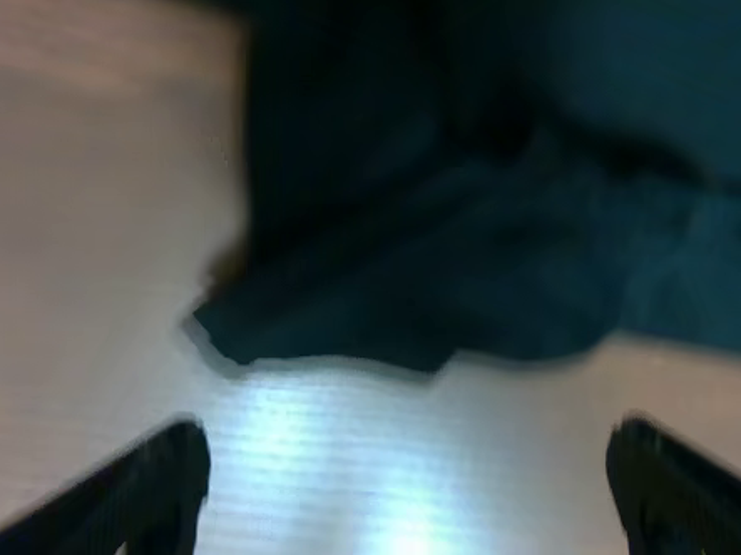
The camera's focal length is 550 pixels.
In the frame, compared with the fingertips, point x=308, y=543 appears lower.
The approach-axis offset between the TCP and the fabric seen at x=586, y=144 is 14 centimeters.
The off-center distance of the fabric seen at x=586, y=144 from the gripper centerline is 7 centimeters to the right.
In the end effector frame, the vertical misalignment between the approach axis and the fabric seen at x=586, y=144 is 2 centimeters up.
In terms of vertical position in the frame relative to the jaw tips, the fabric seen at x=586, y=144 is further up.
